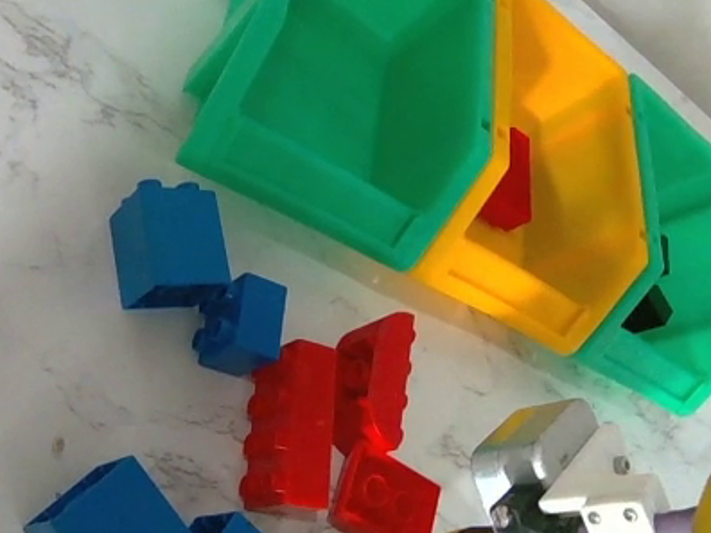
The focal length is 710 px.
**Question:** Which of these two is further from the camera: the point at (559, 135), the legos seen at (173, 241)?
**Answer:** the point at (559, 135)

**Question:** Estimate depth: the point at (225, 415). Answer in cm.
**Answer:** around 28.1 cm

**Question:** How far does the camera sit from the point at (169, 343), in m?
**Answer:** around 0.275 m

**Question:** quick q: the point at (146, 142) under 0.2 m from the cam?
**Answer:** no

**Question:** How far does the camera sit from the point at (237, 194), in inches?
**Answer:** around 12.7 in

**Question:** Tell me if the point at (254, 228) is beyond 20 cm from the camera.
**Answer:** yes

